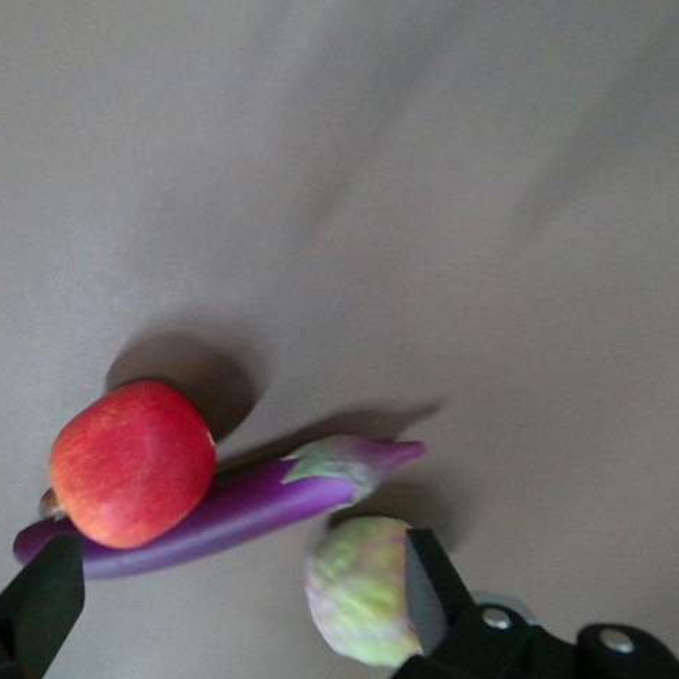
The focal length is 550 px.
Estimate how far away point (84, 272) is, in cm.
25.8
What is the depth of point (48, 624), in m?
0.126
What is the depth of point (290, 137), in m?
0.224
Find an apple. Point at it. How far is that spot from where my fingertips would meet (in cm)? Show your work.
Where the fingertips would meet: pixel (244, 541), depth ≈ 16.4 cm
Apple: pixel (130, 466), depth ≈ 22.6 cm
Forward = object depth − fingertip depth = 22.6 − 16.4 = 6.2 cm
Right of the fingertips ≈ -5.1 cm
Down from the fingertips ≈ -0.8 cm
Total distance = √(forward² + right² + down²) = √(6.2² + (-5.1)² + (-0.8)²) = 8.1 cm
